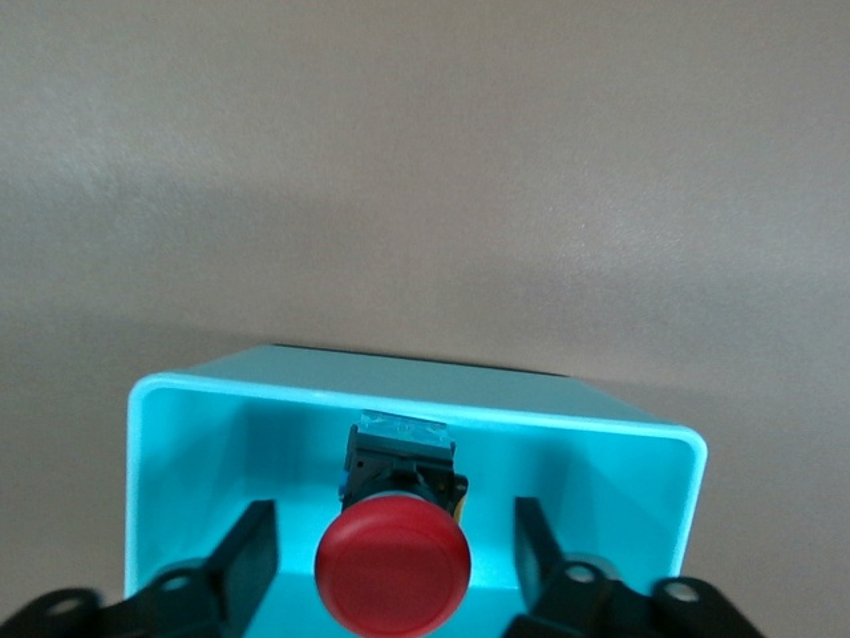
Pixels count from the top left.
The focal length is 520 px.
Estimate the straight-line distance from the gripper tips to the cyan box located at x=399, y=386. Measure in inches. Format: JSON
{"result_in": 2.0}
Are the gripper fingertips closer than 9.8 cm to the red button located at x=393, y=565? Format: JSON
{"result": true}
